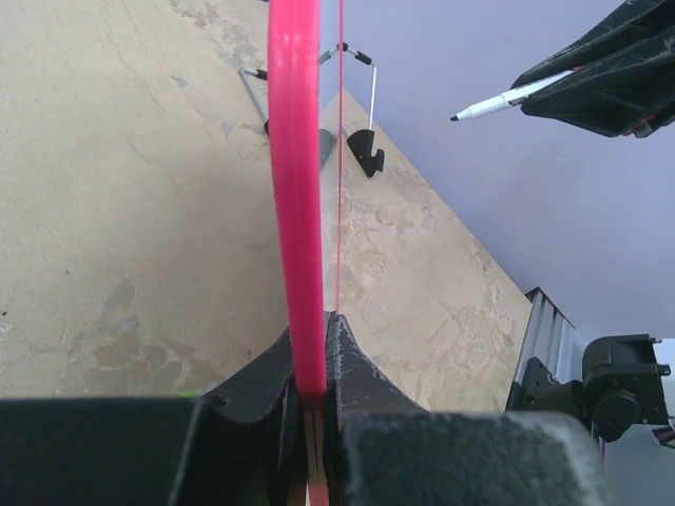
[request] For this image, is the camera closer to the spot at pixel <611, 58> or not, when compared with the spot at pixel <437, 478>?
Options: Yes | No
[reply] No
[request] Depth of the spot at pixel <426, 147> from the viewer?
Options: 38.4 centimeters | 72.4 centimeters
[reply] 72.4 centimeters
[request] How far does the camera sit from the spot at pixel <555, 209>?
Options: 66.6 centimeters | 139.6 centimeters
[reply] 66.6 centimeters
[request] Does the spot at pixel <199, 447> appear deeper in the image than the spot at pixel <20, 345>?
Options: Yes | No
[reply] No
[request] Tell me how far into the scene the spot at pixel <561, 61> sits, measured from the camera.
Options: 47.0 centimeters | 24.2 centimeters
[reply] 24.2 centimeters
